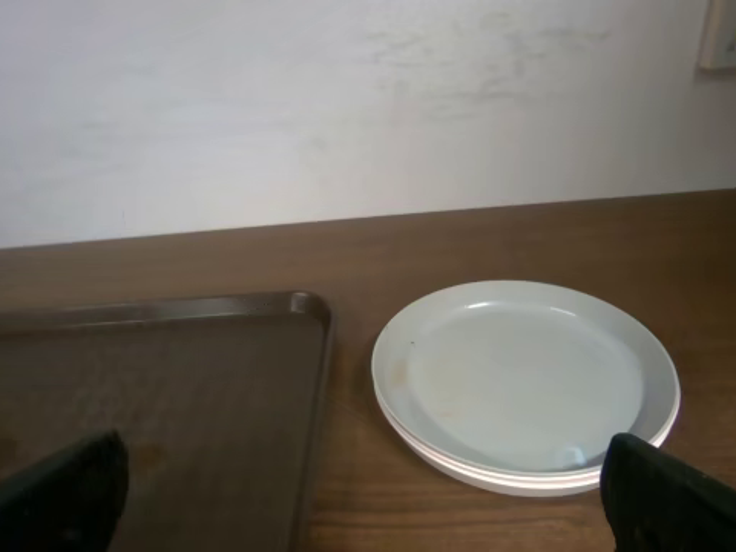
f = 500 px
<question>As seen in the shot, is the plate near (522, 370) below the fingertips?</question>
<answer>Nope.</answer>
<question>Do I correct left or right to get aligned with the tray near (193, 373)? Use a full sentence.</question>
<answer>To reach the tray near (193, 373), the hand has to go left.</answer>
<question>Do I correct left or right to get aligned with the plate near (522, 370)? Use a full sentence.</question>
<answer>To reach the plate near (522, 370), the hand has to go right.</answer>
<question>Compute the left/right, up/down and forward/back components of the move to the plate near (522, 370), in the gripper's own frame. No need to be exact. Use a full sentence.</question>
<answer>Go 0.11 m to the right, 0.13 m down and 0.21 m forward.</answer>
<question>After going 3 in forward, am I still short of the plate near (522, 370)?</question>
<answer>Yep</answer>
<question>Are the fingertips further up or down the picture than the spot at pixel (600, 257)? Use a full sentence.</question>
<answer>The fingertips are further down in the picture.</answer>
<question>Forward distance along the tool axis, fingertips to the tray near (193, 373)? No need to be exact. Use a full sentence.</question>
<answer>Measured along the approach axis, the fingertips are short of the tray near (193, 373) by 0.25 m.</answer>
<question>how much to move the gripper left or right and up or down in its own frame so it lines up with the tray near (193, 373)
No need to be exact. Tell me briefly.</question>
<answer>You'd move 0.13 m to the left and 0.16 m down.</answer>
